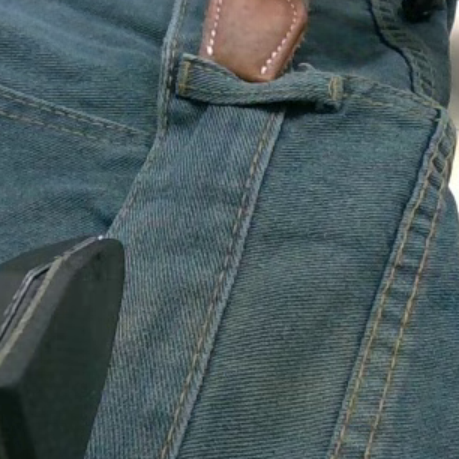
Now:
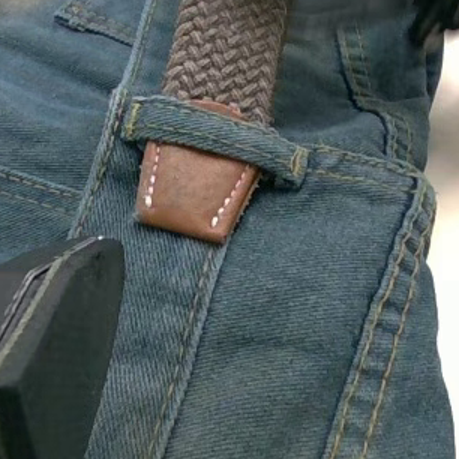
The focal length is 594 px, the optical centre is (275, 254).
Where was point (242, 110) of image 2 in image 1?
moved
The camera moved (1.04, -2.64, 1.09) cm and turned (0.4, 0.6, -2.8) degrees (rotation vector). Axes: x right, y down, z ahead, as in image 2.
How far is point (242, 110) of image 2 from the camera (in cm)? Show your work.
Match in image 1: it moved, so can't triangulate
Estimated depth: about 17.8 cm
